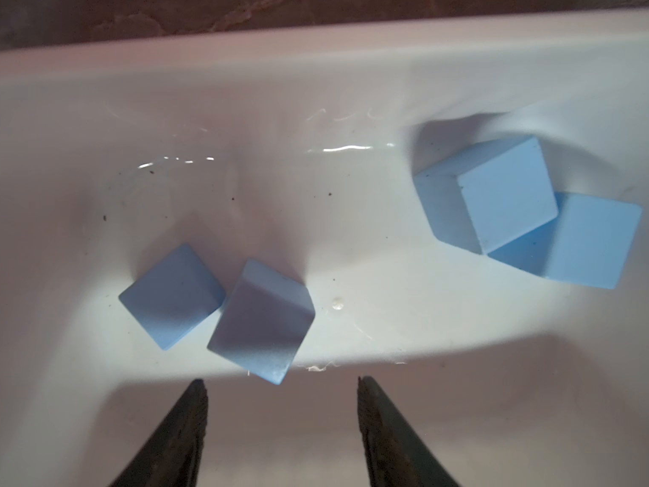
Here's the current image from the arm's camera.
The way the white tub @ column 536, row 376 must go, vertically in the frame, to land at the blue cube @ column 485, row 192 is up.
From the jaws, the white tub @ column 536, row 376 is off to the right as seen in the photo.
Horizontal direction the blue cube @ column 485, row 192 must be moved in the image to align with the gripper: left.
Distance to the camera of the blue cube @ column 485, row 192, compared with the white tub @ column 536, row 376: closer.
